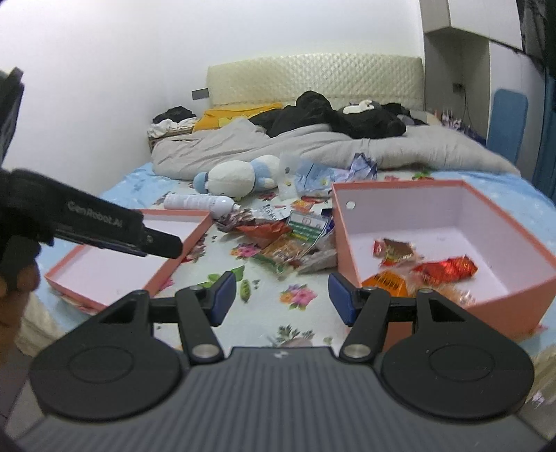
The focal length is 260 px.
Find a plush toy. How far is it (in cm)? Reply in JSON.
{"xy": [234, 179], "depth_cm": 66.9}
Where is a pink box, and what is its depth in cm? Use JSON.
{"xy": [448, 220], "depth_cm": 50.9}
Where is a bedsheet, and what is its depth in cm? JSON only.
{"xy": [292, 311], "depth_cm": 37.1}
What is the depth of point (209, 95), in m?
2.04
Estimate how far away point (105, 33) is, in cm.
115.1
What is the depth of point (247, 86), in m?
1.95
